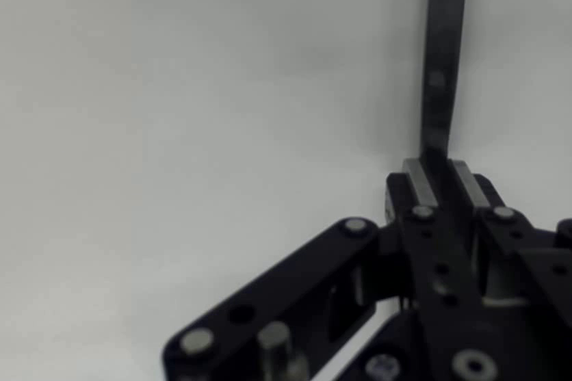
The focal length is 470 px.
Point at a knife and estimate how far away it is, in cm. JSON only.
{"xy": [445, 36], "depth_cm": 14.9}
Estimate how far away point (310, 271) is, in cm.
10.1
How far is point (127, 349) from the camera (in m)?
0.200
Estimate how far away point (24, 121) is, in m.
0.164
